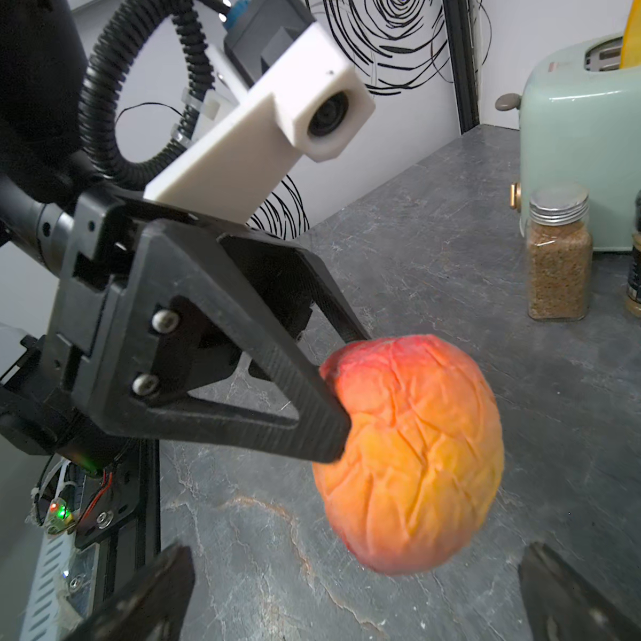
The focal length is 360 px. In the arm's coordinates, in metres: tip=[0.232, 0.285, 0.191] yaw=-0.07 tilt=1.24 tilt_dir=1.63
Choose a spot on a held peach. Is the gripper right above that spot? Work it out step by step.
Held peach: pixel (412, 452)
Going straight down, the gripper lands at: (367, 530)
Gap right in the image ~ 0.017 m
Gap up in the image ~ 0.013 m
Image right, in the arm's axes = (cos(yaw), sin(yaw)) = (cos(-0.07), sin(-0.07)) = (0.998, -0.070)
Image up, in the arm's axes = (-sin(yaw), cos(yaw)) = (0.070, 0.998)
Move = gap right * image right + gap up * image up = 0.017 * (0.998, -0.070) + 0.013 * (0.070, 0.998) = (0.018, 0.012) m
Target = tip + move = (0.232, 0.285) + (0.018, 0.012) = (0.250, 0.297) m
Length of the move = sqrt(0.018**2 + 0.012**2) = 0.022 m
Lined up (within 0.02 m)? 0.022 >= 0.02, so no
